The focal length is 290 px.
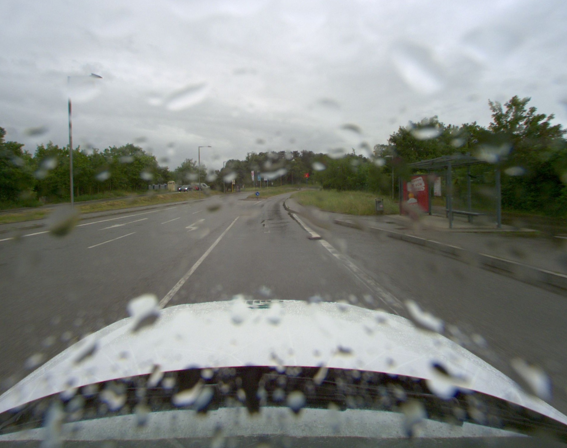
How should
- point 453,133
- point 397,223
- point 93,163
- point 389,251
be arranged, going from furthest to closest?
point 453,133 > point 93,163 > point 397,223 > point 389,251

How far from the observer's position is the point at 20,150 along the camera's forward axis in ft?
64.0

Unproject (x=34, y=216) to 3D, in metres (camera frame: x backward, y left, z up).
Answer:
(-14.20, 13.34, 0.36)

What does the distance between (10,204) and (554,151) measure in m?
32.7

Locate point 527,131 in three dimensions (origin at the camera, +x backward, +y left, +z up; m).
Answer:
(-16.19, -12.84, 4.91)

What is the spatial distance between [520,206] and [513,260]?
13.1 metres

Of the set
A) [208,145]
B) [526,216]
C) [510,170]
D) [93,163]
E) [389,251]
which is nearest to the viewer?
[389,251]

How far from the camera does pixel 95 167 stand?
31046 millimetres

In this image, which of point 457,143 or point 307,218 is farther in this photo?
point 457,143

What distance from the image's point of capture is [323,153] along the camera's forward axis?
53.3 meters

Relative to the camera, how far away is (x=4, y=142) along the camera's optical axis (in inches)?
746

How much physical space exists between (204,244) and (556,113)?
18.0 m

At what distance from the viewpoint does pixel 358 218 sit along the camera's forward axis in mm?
13476

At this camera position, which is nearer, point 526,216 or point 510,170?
point 526,216

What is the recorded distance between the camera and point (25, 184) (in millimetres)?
21560

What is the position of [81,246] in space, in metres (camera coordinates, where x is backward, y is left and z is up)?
(-7.60, 5.64, -0.63)

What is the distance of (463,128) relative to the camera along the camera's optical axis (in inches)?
1386

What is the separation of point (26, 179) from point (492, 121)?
32526 mm

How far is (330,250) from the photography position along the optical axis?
7.55m

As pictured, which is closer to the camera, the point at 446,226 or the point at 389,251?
the point at 389,251

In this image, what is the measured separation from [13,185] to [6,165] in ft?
5.54

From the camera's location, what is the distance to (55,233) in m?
9.96

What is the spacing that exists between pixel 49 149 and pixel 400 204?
117 feet
